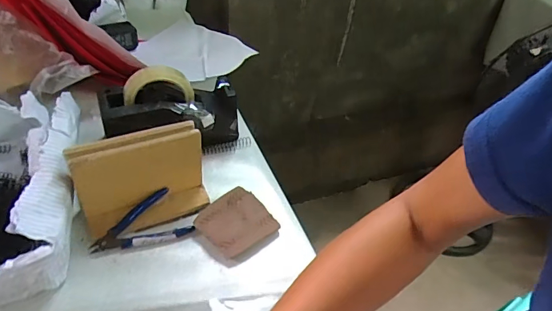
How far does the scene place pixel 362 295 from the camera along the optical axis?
0.30m

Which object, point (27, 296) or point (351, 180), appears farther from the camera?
point (351, 180)

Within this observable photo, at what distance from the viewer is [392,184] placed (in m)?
1.88

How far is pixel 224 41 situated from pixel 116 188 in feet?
1.64

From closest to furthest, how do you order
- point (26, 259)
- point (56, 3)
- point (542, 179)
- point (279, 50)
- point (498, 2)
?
point (542, 179) → point (26, 259) → point (56, 3) → point (279, 50) → point (498, 2)

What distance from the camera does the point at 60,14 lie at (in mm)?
632

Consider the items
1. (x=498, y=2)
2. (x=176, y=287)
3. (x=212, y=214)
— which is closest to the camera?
(x=176, y=287)

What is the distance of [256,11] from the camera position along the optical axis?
111.6cm

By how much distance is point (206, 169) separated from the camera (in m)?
0.63

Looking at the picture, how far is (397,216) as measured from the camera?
1.078 feet

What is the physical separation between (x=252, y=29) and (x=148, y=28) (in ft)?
0.96

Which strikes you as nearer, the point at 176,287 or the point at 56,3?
the point at 176,287

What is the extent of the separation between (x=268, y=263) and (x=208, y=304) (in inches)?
3.76

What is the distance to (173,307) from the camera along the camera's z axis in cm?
46.5

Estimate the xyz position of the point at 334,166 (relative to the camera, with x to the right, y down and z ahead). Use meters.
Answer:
(0.248, 0.045, 1.700)

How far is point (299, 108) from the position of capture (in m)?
1.44

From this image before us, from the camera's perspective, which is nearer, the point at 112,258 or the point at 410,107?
the point at 112,258

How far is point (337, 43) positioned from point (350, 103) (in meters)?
0.34

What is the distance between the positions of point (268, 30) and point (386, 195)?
101.1cm

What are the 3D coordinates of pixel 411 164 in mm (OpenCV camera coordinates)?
(669, 44, 1980)

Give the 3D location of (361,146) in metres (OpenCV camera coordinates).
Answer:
(0.374, -0.039, 1.757)

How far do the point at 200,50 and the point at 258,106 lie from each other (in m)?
0.50

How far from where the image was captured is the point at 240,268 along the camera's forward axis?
515mm
